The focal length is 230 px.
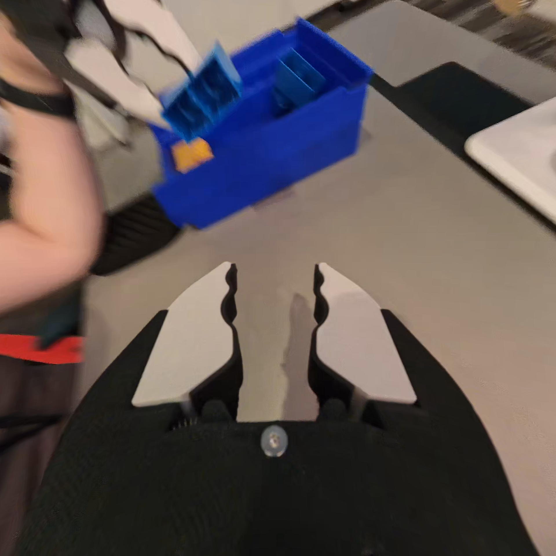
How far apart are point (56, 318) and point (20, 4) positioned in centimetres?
57.1

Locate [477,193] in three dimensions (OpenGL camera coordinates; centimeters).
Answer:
(23.1, 9.8, -27.1)

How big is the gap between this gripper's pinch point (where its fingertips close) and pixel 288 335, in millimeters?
138

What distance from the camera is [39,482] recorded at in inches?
10.96

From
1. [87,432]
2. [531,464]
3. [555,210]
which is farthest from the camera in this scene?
[555,210]

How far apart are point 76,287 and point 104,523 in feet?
2.217

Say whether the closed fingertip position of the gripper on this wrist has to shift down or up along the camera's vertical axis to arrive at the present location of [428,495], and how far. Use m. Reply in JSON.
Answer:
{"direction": "down", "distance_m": 0.046}

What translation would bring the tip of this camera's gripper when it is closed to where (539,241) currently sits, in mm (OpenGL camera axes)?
(262, 30, -88)

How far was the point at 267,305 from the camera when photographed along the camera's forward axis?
0.935 feet

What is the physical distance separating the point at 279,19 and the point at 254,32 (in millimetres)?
242

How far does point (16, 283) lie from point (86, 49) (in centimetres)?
30.1

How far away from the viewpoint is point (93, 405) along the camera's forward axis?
60 mm

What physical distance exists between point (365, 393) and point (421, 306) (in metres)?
0.213

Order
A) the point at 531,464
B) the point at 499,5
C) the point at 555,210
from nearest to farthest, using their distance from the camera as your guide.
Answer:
the point at 531,464 → the point at 499,5 → the point at 555,210

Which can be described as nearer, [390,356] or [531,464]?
[390,356]

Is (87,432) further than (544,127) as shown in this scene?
No

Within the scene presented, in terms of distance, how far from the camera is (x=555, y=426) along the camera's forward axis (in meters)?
0.176

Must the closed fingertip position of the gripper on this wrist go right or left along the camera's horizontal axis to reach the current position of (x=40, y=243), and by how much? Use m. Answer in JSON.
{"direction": "left", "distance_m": 0.327}

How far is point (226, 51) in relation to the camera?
212.6 cm

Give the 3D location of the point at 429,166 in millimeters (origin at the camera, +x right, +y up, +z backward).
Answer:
(198, 145, -304)

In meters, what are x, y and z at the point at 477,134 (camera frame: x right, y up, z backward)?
(0.255, 0.184, -0.299)

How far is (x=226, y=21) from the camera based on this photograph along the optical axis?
1.974 metres

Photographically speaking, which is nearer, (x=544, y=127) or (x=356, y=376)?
(x=356, y=376)

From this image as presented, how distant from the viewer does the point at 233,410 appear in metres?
0.244

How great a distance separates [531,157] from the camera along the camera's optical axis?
0.268 meters

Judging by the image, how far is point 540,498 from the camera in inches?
6.44

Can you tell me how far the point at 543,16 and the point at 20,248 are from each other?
1.888ft
